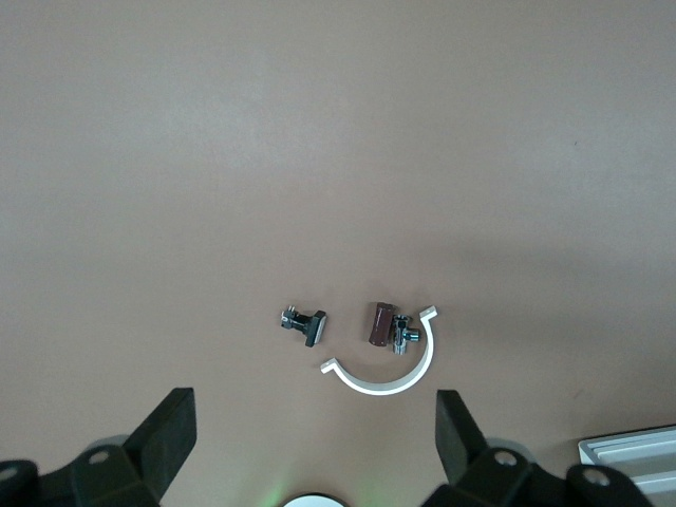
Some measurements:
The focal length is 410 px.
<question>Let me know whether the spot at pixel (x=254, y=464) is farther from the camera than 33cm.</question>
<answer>Yep</answer>
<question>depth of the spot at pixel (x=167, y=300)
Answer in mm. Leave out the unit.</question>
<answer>648</answer>
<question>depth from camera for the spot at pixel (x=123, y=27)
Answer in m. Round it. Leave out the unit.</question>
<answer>0.57</answer>
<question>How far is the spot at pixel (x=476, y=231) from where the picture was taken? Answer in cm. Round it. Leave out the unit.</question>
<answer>60</answer>
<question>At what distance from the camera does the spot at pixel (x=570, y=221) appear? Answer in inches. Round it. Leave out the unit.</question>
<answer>23</answer>
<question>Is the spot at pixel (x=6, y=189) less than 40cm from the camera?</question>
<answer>Nope</answer>
